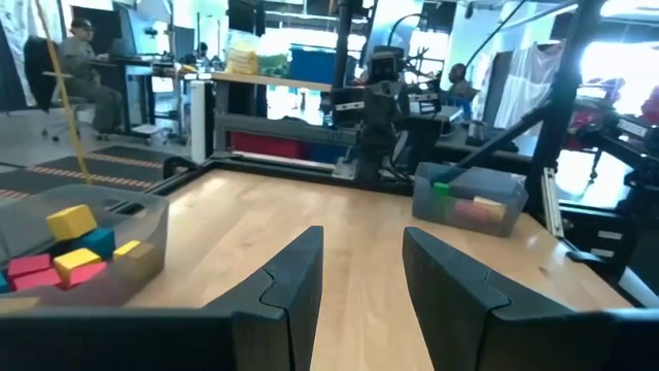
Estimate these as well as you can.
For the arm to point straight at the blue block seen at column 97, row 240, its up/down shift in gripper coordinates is 13 centimetres down.
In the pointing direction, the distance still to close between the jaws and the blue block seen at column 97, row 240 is 25 centimetres.
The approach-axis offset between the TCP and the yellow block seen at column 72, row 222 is 25 centimetres.
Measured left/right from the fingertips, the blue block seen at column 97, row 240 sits 29 centimetres left.
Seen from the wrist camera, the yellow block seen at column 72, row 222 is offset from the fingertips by 31 centimetres left.
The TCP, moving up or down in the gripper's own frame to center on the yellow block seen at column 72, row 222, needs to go 11 centimetres down.
